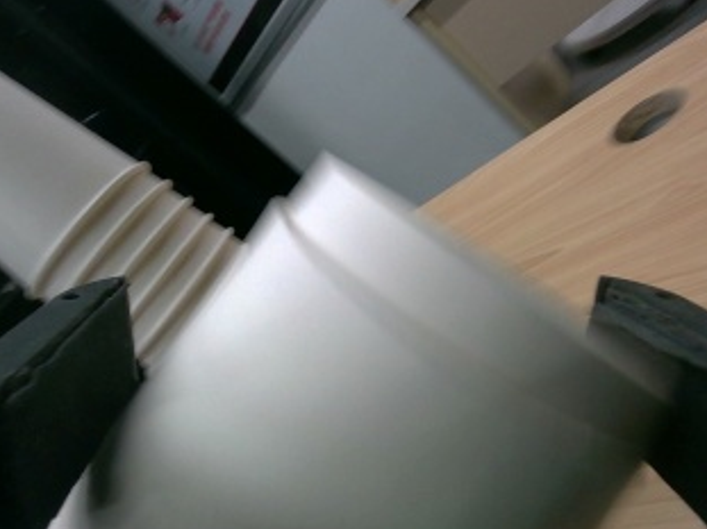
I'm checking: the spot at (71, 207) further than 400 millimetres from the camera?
nope
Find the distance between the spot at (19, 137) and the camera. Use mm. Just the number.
216
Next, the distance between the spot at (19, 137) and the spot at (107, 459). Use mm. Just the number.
207
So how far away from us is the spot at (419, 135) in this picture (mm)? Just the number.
1697
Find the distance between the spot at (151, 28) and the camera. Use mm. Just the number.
1715
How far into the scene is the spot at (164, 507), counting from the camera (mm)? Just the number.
64
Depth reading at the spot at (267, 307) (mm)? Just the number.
63
